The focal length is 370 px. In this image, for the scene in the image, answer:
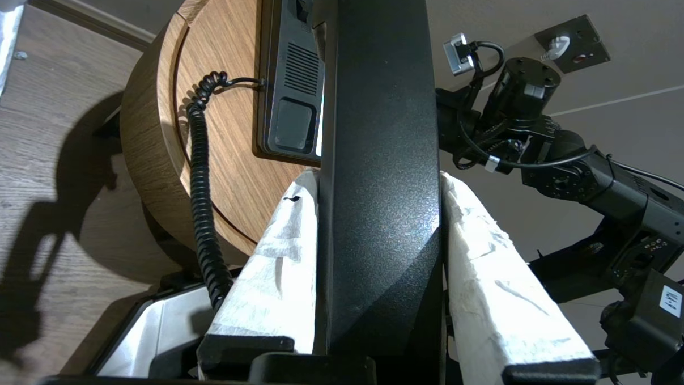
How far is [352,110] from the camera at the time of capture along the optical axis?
0.110 meters

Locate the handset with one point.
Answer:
(378, 179)

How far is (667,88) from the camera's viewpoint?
78.1 centimetres

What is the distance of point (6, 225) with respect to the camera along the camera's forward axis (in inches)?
28.11

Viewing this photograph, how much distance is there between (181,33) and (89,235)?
626 millimetres

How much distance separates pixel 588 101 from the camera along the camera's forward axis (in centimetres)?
87.6

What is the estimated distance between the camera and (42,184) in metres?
0.751

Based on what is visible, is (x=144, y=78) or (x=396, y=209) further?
(x=144, y=78)

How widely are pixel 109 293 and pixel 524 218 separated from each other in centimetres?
102.1

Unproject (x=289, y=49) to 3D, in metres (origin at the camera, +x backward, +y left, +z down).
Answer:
(-0.428, 0.060, -0.164)

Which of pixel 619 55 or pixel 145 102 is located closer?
pixel 145 102

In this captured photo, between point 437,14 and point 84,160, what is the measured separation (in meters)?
0.800

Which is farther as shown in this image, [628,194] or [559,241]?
[559,241]

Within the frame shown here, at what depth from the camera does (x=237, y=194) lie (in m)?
0.424

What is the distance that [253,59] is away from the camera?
0.447 m

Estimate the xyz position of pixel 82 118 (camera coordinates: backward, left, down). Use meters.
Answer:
(-0.794, 0.560, -0.159)

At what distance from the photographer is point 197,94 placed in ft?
1.282

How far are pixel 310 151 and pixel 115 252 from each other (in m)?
0.645
